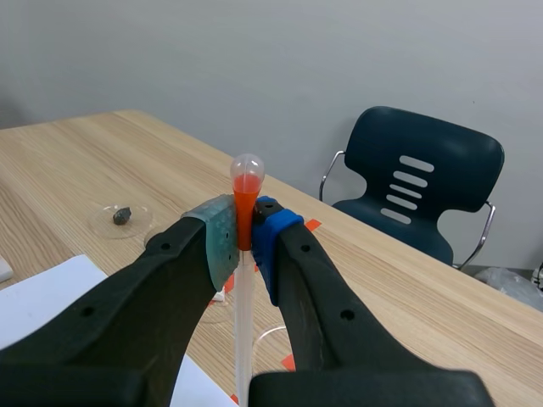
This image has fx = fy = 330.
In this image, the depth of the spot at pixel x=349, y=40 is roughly 1.024 m.
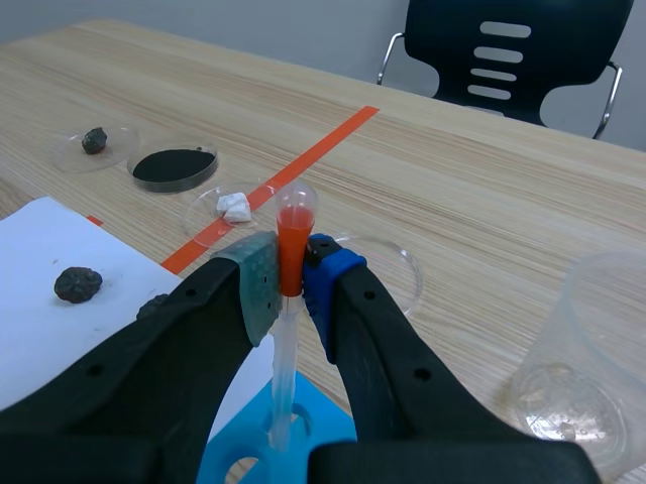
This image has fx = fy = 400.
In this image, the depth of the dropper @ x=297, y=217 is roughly 0.109 m.
